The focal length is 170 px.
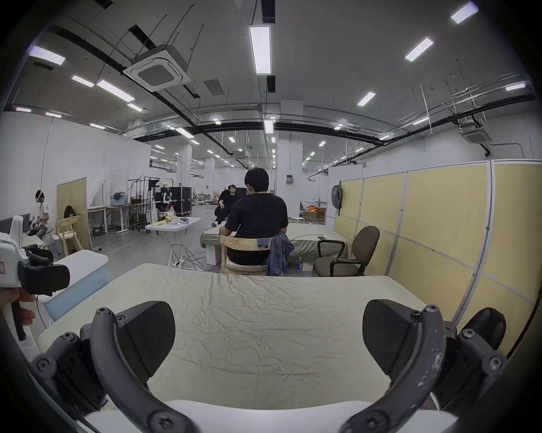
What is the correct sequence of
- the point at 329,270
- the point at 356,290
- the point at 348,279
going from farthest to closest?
the point at 329,270
the point at 348,279
the point at 356,290

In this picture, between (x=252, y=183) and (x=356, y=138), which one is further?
(x=356, y=138)

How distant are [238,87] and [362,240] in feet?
21.402

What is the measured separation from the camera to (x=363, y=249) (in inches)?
54.60

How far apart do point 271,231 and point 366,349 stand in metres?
1.013

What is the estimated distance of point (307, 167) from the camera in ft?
24.973

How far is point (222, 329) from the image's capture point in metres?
0.590

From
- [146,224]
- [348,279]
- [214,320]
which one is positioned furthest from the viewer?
[146,224]

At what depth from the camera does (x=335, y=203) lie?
3175 mm

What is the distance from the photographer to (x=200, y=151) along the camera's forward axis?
7.410m

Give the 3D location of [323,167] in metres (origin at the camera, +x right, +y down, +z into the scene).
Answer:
(2.527, -2.377, 7.562)

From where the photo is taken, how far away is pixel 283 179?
6414 millimetres

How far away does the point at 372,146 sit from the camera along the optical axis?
6462 millimetres

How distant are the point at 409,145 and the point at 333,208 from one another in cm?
475.9

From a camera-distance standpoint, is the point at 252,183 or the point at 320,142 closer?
the point at 252,183

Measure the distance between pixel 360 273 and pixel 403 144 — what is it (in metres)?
6.625

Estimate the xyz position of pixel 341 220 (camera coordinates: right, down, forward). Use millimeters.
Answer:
(1347, 78, 3046)

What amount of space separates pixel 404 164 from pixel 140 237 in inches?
348.71

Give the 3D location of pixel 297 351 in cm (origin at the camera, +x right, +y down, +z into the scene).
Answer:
(10.0, 50.8, 48.9)

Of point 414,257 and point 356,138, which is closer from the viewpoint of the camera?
point 414,257

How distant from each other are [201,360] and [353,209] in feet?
9.024

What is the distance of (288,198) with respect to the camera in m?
6.518

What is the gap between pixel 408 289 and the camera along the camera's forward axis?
3.521 feet
